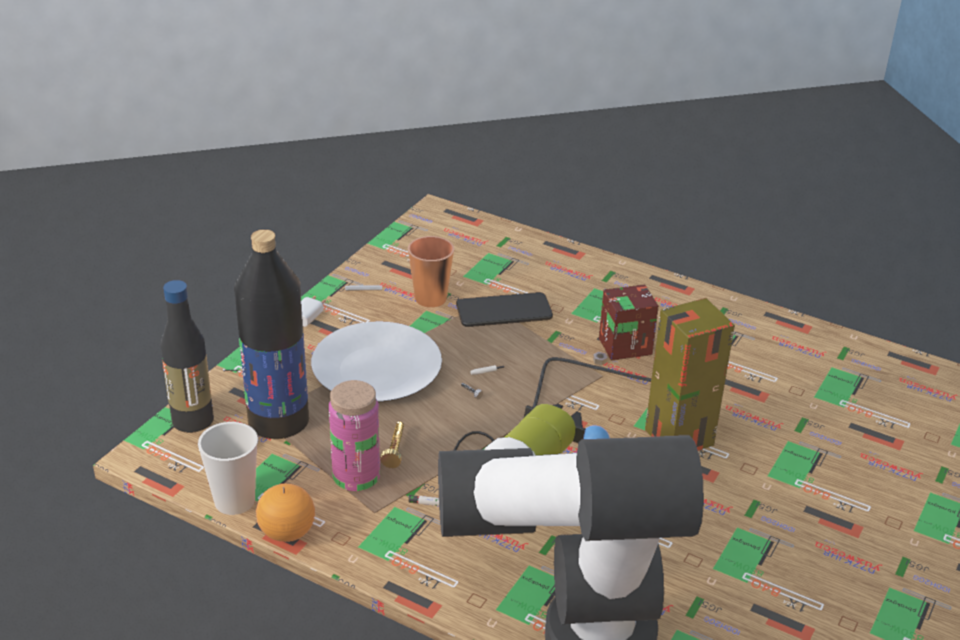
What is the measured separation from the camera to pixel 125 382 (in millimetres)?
3404

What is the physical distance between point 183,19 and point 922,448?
3.014m

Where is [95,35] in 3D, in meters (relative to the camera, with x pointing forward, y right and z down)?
(4.112, -1.215, -0.899)

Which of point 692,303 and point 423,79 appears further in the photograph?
point 423,79

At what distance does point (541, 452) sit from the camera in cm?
161.2

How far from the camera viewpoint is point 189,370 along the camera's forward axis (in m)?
1.785

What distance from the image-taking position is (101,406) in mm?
3322

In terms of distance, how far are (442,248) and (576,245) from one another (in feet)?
0.935

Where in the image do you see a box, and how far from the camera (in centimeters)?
[689, 372], 174.2 centimeters

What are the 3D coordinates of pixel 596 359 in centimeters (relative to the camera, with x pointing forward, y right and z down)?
(199.7, 17.9, 6.1)

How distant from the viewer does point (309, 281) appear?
149.87 inches

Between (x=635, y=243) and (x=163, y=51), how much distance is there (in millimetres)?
1639

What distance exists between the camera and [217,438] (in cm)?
170.9

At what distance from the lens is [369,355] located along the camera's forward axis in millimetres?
1996

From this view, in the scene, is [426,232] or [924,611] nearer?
[924,611]

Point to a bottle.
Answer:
[271, 342]

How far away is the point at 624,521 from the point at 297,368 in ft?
2.181

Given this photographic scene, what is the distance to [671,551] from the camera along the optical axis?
1.683m

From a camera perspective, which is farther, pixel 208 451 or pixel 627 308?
pixel 627 308
